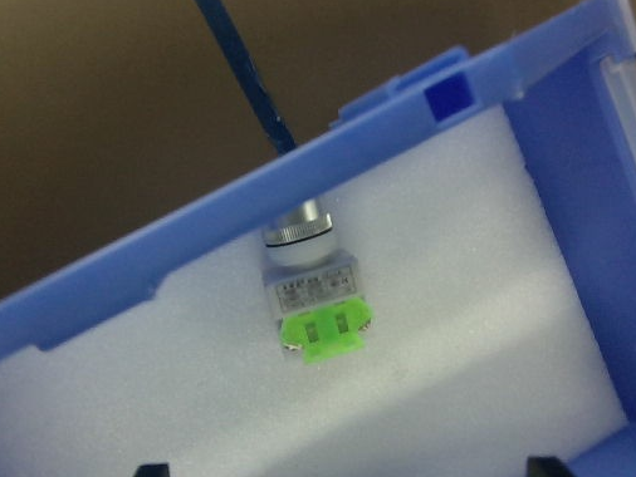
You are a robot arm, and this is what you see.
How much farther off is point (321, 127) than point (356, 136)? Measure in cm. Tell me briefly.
Around 13 cm, I think.

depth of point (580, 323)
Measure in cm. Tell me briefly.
Roughly 29 cm.

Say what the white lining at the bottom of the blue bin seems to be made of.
It seems to be made of soft foam.

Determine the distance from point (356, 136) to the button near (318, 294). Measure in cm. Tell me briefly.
13 cm

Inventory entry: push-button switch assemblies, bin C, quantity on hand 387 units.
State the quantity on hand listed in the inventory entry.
387 units

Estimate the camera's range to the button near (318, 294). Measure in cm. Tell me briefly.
26 cm or so.

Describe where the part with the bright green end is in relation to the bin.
It is inside the blue bin, next to the bin's side wall.

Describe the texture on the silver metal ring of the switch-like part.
Fine ridges, like knurling

